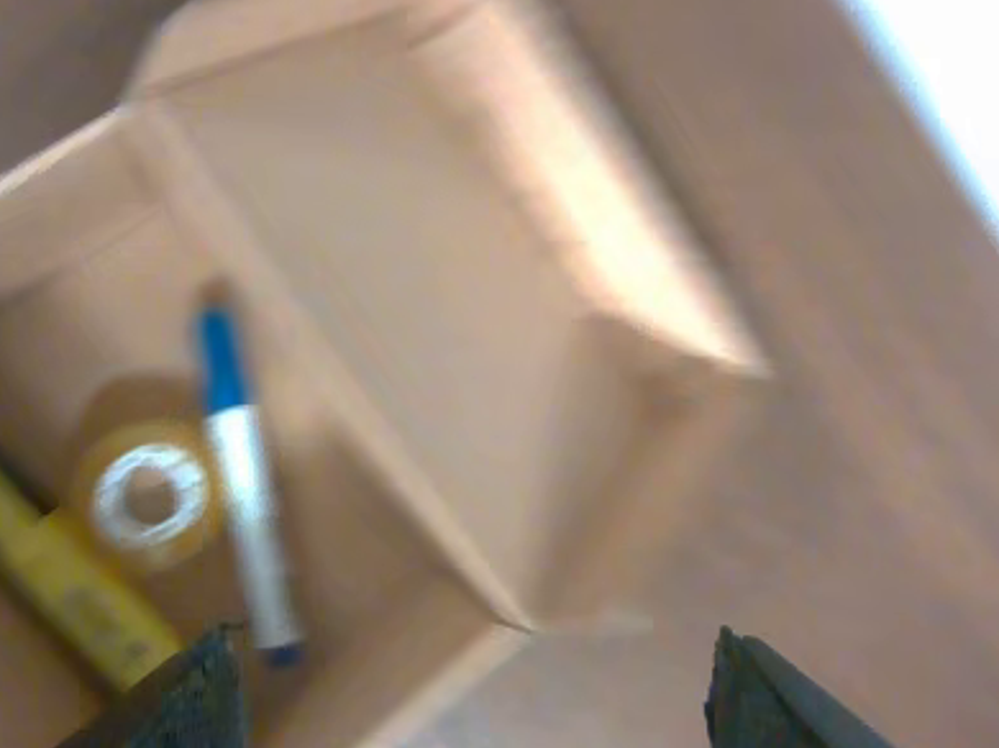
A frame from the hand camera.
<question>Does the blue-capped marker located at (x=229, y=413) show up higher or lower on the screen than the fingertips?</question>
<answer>higher</answer>
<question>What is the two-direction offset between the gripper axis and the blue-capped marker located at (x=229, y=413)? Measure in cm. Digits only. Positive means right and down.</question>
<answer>(-9.7, 7.4)</answer>
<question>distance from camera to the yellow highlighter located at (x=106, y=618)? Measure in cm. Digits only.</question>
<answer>30.1</answer>
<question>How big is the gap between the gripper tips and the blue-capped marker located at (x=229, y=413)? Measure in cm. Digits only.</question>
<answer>24.1</answer>
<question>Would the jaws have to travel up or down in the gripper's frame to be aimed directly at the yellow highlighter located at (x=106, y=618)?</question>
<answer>down</answer>
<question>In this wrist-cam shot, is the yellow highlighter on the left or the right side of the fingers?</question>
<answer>left</answer>
